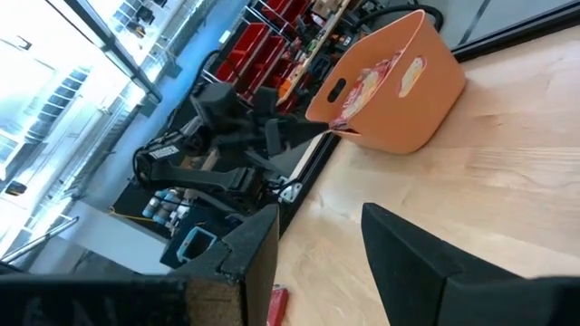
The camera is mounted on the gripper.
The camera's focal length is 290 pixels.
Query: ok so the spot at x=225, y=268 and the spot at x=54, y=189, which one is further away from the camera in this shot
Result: spot at x=54, y=189
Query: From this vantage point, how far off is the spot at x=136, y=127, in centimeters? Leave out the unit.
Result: 442
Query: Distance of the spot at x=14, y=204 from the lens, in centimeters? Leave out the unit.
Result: 355
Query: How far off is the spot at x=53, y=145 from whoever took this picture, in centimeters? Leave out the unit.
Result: 363
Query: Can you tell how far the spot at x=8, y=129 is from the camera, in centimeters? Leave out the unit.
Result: 316
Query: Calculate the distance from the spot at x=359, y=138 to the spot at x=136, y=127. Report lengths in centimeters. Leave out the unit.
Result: 470
